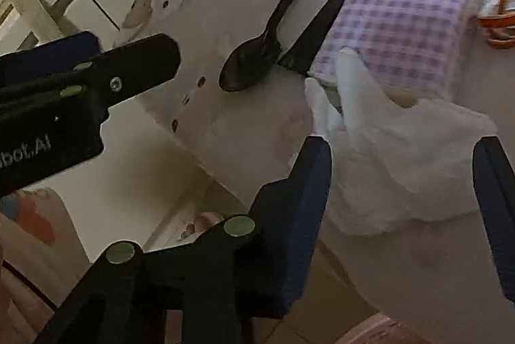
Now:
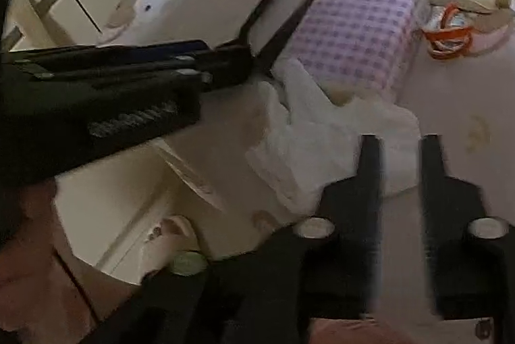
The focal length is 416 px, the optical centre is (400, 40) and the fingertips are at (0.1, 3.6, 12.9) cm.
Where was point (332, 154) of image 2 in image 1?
[390, 169]
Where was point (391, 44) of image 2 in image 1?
[447, 36]
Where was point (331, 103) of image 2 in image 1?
[395, 105]
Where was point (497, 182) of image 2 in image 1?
out of view
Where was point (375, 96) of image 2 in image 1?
[434, 96]
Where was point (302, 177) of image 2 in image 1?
[354, 191]
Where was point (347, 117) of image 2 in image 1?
[413, 120]
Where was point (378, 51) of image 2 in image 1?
[433, 44]
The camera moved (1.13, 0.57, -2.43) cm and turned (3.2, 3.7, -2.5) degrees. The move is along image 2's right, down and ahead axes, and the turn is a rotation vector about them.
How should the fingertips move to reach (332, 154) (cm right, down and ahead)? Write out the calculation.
Same point in image 1: (390, 169)
Lens distortion: small
Without the rotation = (390, 169) rotated by (-3.2, -3.7, 2.5) degrees = (356, 194)
Disparity in y = 194 - 154 = 40 px
Pixels from centre = 194 - 40 = 154 px
Depth = (focal length · move down - pixels from centre · move ahead) / disparity = (416 · 0.57 - 154 · (-2.43)) / 40 = (237.12 - (-374.22)) / 40 = 611.34 / 40 = 15.3 cm
Right of the camera ≈ -2.6 cm
Down from the camera ≈ 4.4 cm
From the fingertips = (right, down, depth) - fingertips = (-2.6, 4.4, 15.3) - (0.1, 3.6, 12.9) = (-2.7, 0.8, 2.4) cm
Between the fingers? no
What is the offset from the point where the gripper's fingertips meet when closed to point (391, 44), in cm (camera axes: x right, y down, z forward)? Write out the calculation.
Same point in image 1: (447, 36)
Lens distortion: small
Without the rotation = (447, 36) rotated by (-3.2, -3.7, 2.5) degrees = (420, 61)
Disparity in x = 420 - 391 = 29 px
Pixels from centre = 420 - 400 = 20 px
Depth = (focal length · move right - pixels from centre · move ahead) / disparity = (416 · 1.13 - 20 · (-2.43)) / 29 = (470.08 - (-48.6)) / 29 = 518.68 / 29 = 17.9 cm
Right of the camera = (x - centre x) · depth / focal length = (391 - 400) · 17.9 / 416 = -0.4 cm
Down from the camera = (y - centre y) · depth / focal length = (44 - 40) · 17.9 / 416 = 0.2 cm
From the fingertips = (right, down, depth) - fingertips = (-0.4, 0.2, 17.9) - (0.1, 3.6, 12.9) = (-0.5, -3.4, 5.0) cm
Between the fingers? no
